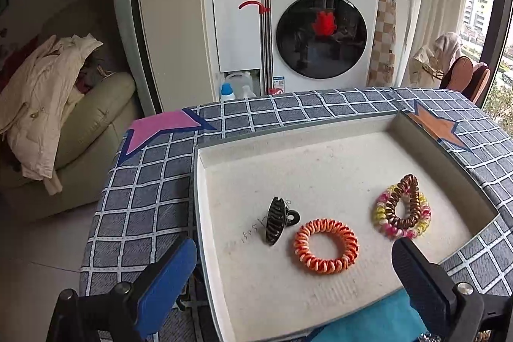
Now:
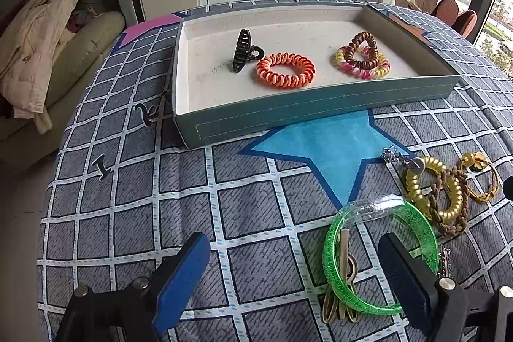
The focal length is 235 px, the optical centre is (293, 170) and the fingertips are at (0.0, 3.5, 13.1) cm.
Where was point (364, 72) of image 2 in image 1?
[407, 233]
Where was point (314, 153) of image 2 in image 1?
out of view
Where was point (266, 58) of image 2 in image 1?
[302, 228]
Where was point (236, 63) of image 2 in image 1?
[270, 235]
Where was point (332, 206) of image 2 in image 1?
out of view
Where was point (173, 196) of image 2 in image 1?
out of view
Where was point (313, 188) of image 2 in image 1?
out of view
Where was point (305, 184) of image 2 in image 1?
out of view
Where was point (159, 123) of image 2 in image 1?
[195, 312]
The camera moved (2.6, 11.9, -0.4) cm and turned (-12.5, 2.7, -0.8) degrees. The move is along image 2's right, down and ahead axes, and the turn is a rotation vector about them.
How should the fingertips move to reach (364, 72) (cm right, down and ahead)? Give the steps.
Same point in image 1: (407, 233)
Lens distortion: too large to triangulate
Estimated depth ≈ 22.0 cm
Right of the camera ≈ 7.3 cm
Down from the camera ≈ -10.2 cm
Offset = (right, down, depth) - fingertips = (7.3, -10.2, 22.0) - (0.0, 3.5, 13.1) = (7.3, -13.7, 8.9) cm
Between the fingers? no
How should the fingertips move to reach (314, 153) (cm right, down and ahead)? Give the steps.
Same point in image 1: out of view, so can't triangulate
Estimated depth ≈ 17.1 cm
Right of the camera = (x - centre x) * depth / focal length = (314 - 293) * 17.1 / 235 = 1.5 cm
Down from the camera = (y - centre y) * depth / focal length = (153 - 170) * 17.1 / 235 = -1.2 cm
Offset = (right, down, depth) - fingertips = (1.5, -1.2, 17.1) - (0.0, 3.5, 13.1) = (1.5, -4.7, 4.0) cm
Between the fingers? no
